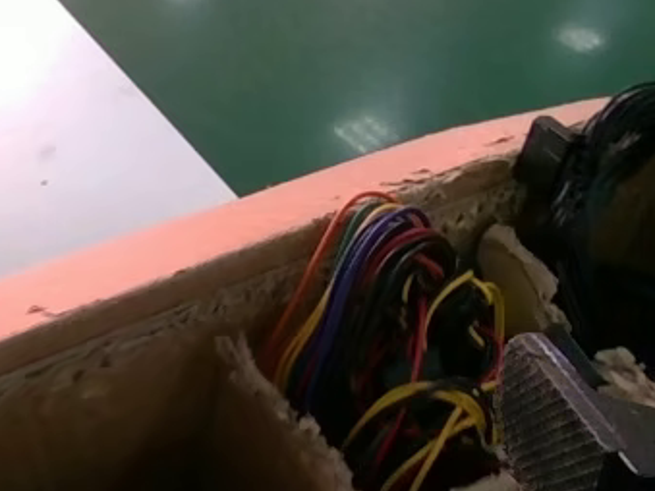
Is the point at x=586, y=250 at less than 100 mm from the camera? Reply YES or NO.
NO.

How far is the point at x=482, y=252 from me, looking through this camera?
About 280 mm.

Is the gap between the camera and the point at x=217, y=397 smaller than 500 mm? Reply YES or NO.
YES.

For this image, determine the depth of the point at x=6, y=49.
About 748 mm.

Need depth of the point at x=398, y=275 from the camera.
About 245 mm.

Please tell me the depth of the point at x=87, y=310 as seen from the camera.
About 228 mm.

